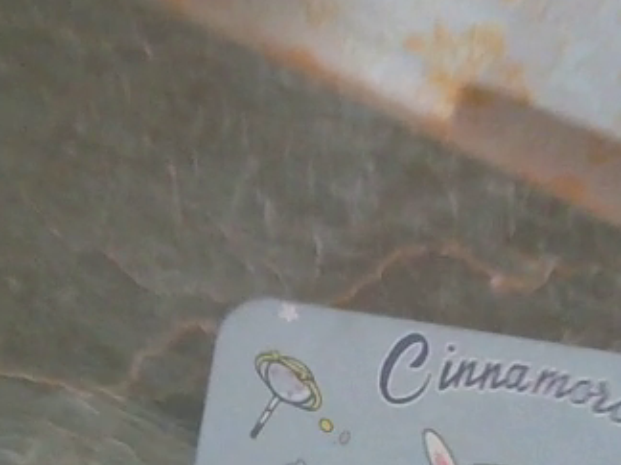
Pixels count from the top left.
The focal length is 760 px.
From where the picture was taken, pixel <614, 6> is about 27 cm away.
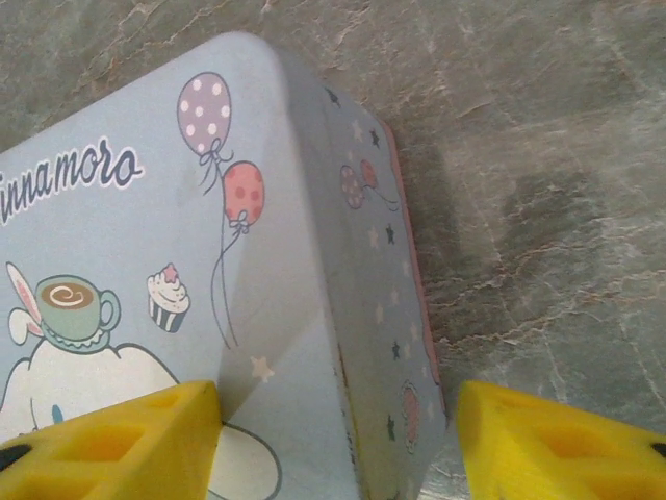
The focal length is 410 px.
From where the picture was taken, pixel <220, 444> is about 9 cm away.
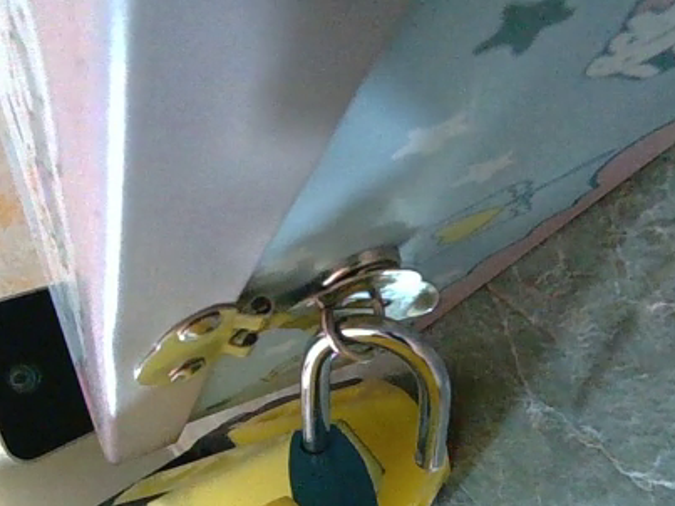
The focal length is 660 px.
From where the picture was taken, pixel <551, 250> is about 11 cm away.
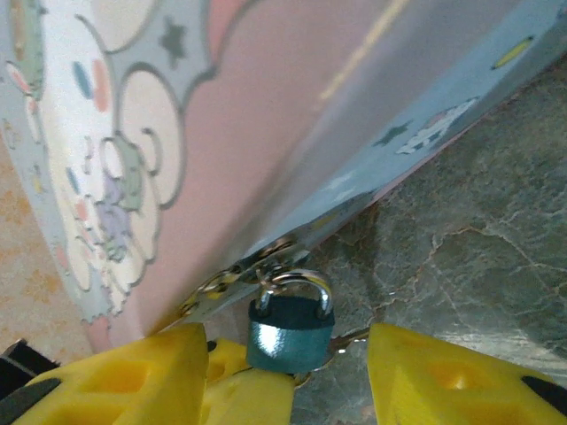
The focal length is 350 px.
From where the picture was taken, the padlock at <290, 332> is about 10 cm away.
